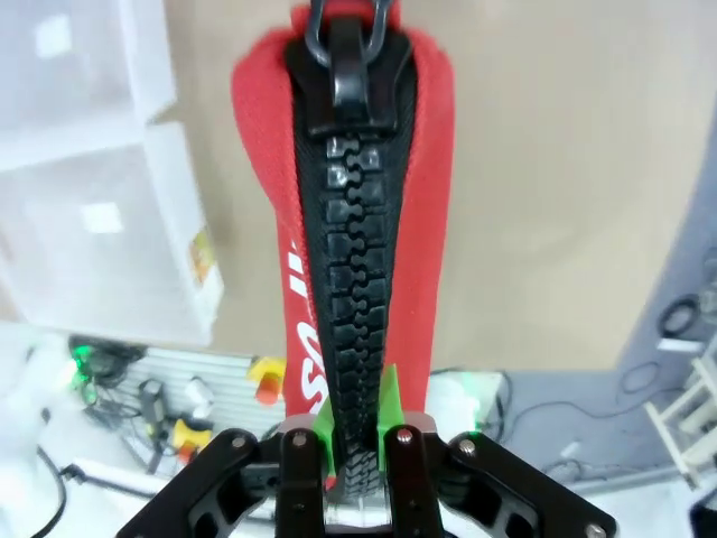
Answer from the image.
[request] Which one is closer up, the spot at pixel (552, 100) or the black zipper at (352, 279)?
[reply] black zipper at (352, 279)
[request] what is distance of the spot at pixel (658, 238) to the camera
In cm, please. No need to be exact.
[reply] 34
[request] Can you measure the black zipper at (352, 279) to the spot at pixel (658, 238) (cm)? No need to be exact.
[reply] 40
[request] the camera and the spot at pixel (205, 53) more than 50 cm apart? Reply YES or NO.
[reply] NO
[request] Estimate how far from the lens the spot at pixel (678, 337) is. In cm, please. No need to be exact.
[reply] 161
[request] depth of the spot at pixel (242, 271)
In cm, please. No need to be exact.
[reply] 41
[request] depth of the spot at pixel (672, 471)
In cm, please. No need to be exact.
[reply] 244
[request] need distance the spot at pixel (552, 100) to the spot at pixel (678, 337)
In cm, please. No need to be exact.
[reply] 202
